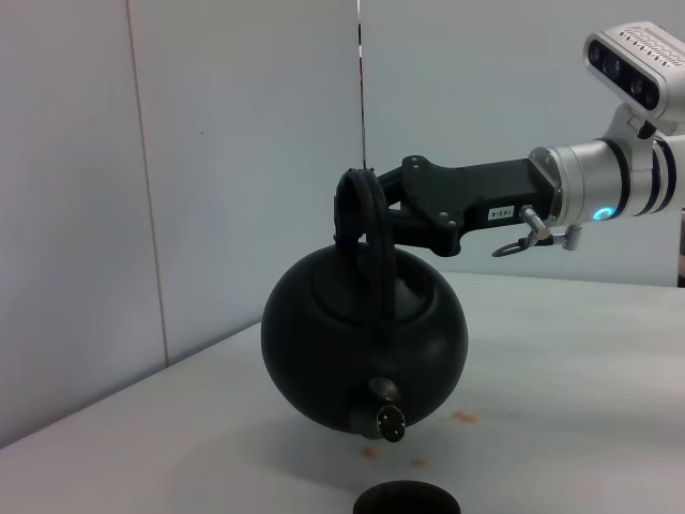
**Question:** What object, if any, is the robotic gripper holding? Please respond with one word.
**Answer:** Teapot

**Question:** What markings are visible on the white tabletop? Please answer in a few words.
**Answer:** Small orange-brown stains

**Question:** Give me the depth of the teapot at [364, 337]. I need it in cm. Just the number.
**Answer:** 35.2

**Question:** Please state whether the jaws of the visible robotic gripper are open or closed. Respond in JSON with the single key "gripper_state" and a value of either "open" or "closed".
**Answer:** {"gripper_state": "closed"}

